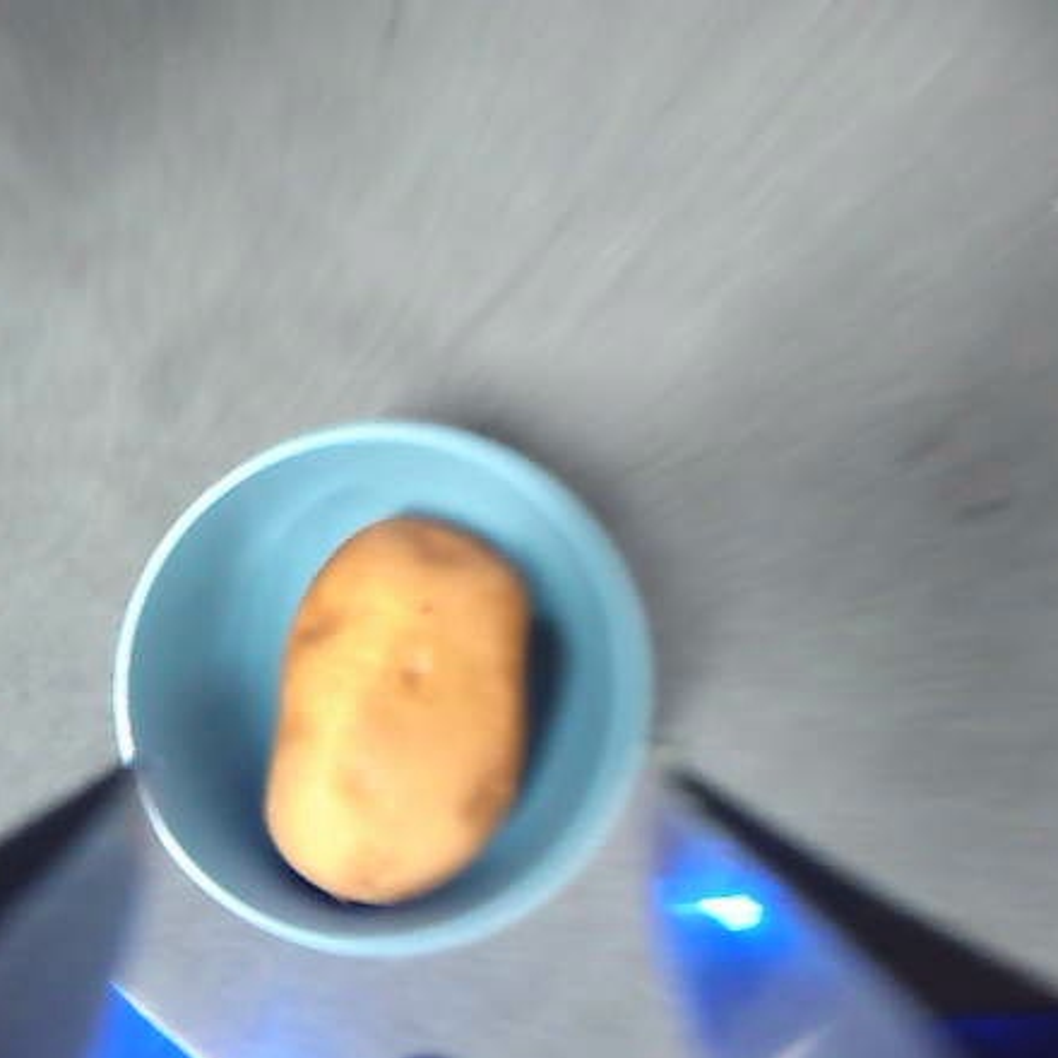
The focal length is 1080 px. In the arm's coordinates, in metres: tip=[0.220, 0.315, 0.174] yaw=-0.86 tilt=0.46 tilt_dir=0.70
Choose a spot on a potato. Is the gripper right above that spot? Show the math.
Potato: pixel (402, 720)
Where the gripper would land: (404, 732)
Gap right in the picture ≈ 0.000 m
Gap up in the picture ≈ 0.003 m
Picture right, in the arm's axes = (cos(yaw), sin(yaw)) = (cos(-0.86), sin(-0.86)) = (0.652, -0.758)
Picture up, in the arm's axes = (-sin(yaw), cos(yaw)) = (0.758, 0.652)
Move = gap right × picture right + gap up × picture up = 0.000 × (0.652, -0.758) + 0.003 × (0.758, 0.652) = (0.002, 0.002) m
Target = tip + move = (0.220, 0.315) + (0.002, 0.002) = (0.222, 0.317) m
Distance to move = √(0.002² + 0.002²) = 0.003 m
Lined up (within 0.02 m)? 0.003 < 0.02, so yes
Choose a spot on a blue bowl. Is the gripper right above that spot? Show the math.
Blue bowl: pixel (227, 578)
Where the gripper would land: (404, 732)
Gap right in the picture ≈ -0.044 m
Gap up in the picture ≈ 0.036 m
Picture right, in the arm's axes = (cos(yaw), sin(yaw)) = (cos(-0.86), sin(-0.86)) = (0.652, -0.758)
Picture up, in the arm's axes = (-sin(yaw), cos(yaw)) = (0.758, 0.652)
Move = gap right × picture right + gap up × picture up = -0.044 × (0.652, -0.758) + 0.036 × (0.758, 0.652) = (-0.001, 0.057) m
Target = tip + move = (0.220, 0.315) + (-0.001, 0.057) = (0.219, 0.372) m
Distance to move = √((-0.001)² + 0.057²) = 0.057 m
Lined up (within 0.02 m)? 0.057 ≥ 0.02, so no
